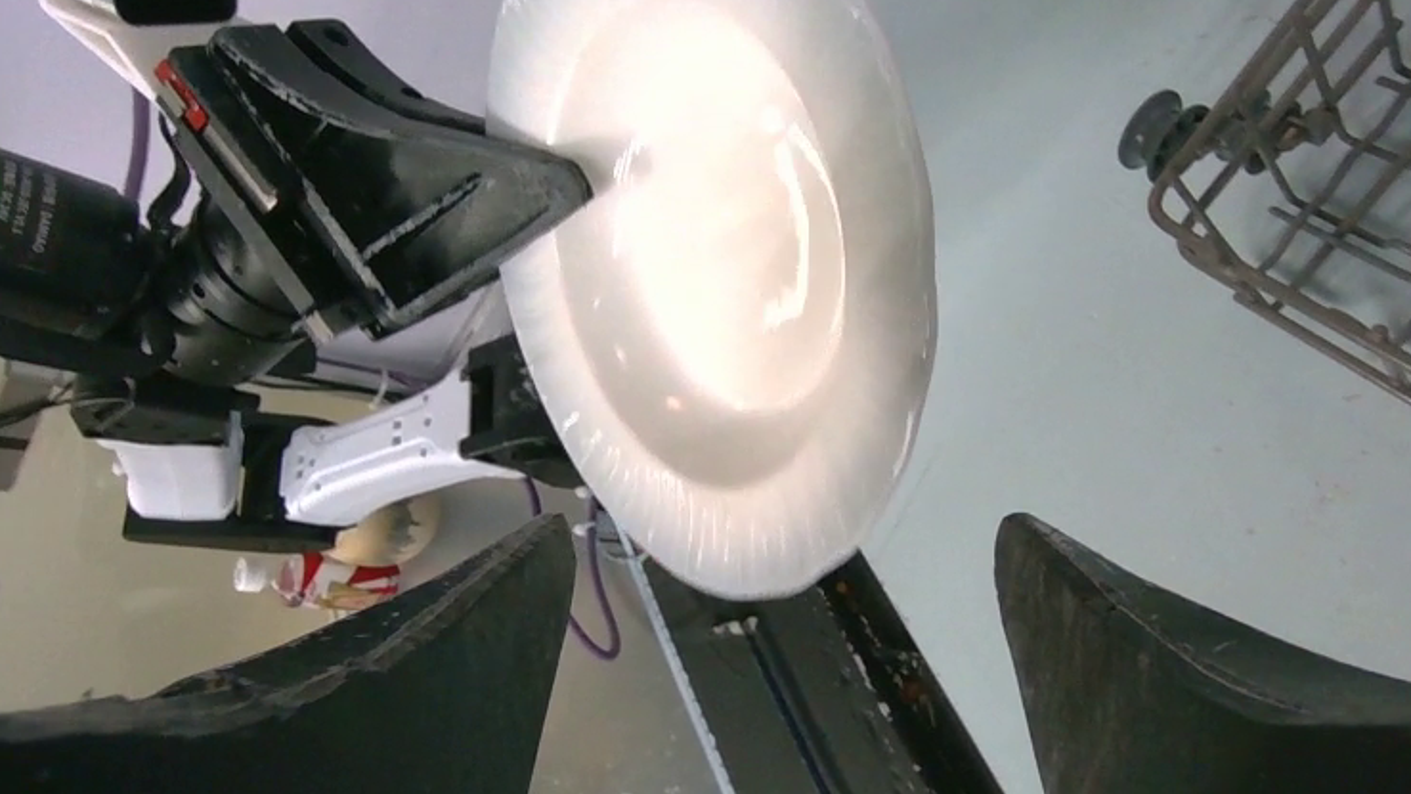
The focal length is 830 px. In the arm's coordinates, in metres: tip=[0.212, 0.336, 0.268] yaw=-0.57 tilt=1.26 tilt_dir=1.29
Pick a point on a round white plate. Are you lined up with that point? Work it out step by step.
Round white plate: pixel (725, 297)
Going straight down, the gripper lands at: (1213, 593)
Error right in the image ≈ -0.055 m
Error up in the image ≈ 0.074 m
Image right, in the arm's axes = (cos(yaw), sin(yaw)) = (cos(-0.57), sin(-0.57)) = (0.842, -0.540)
Image up, in the arm's axes = (-sin(yaw), cos(yaw)) = (0.540, 0.842)
Move = error right × image right + error up × image up = -0.055 × (0.842, -0.540) + 0.074 × (0.540, 0.842) = (-0.006, 0.092) m
New position = tip + move = (0.212, 0.336) + (-0.006, 0.092) = (0.206, 0.428) m
Distance to move = √((-0.006)² + 0.092²) = 0.092 m
Lined up (within 0.02 m)? 0.092 ≥ 0.02, so no
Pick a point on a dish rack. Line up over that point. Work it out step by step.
Dish rack: pixel (1371, 188)
Going straight down, the gripper lands at: (1213, 593)
Error right in the image ≈ 0.081 m
Error up in the image ≈ 0.148 m
Image right, in the arm's axes = (cos(yaw), sin(yaw)) = (cos(-0.57), sin(-0.57)) = (0.842, -0.540)
Image up, in the arm's axes = (-sin(yaw), cos(yaw)) = (0.540, 0.842)
Move = error right × image right + error up × image up = 0.081 × (0.842, -0.540) + 0.148 × (0.540, 0.842) = (0.148, 0.081) m
New position = tip + move = (0.212, 0.336) + (0.148, 0.081) = (0.360, 0.417) m
Distance to move = √(0.148² + 0.081²) = 0.169 m
Lined up before the move (within 0.02 m)? 0.169 ≥ 0.02, so no
